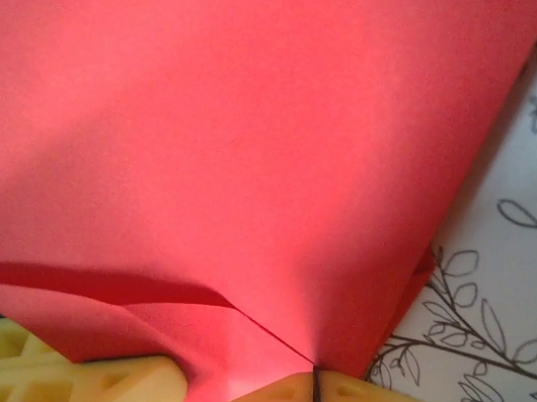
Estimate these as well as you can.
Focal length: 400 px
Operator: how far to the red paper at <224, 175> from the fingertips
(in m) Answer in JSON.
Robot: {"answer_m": 0.056}
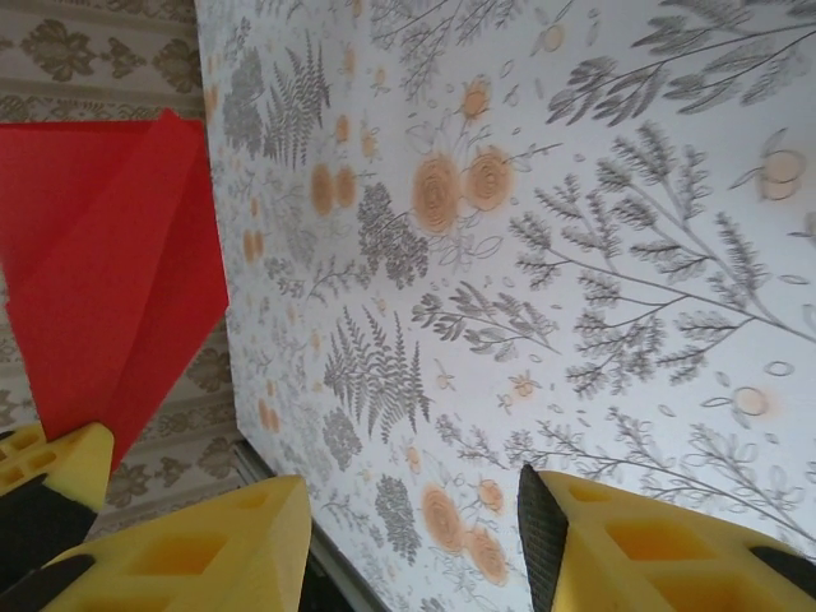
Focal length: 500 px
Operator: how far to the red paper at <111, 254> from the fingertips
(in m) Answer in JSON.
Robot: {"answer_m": 0.190}
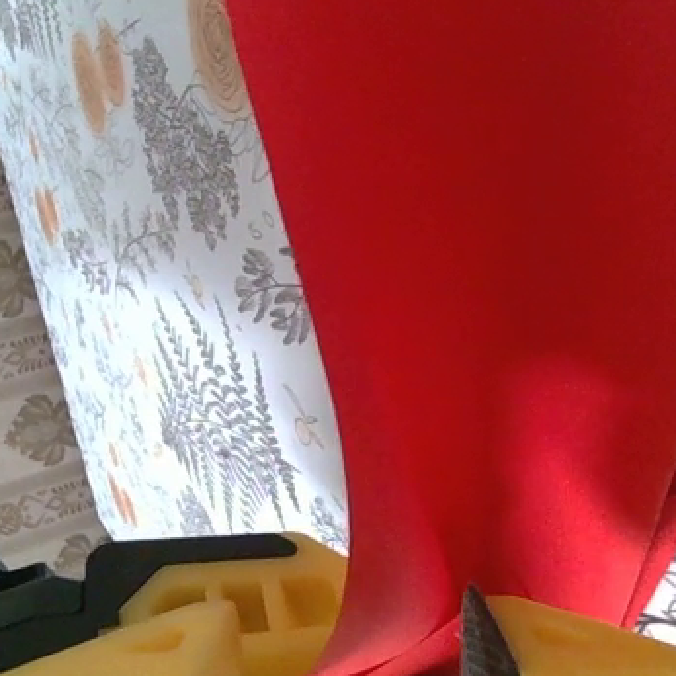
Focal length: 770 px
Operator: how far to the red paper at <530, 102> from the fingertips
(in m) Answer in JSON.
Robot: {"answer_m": 0.064}
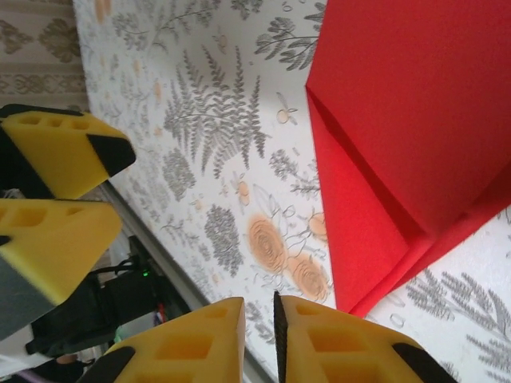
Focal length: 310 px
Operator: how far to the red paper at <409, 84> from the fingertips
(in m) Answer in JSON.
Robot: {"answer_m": 0.095}
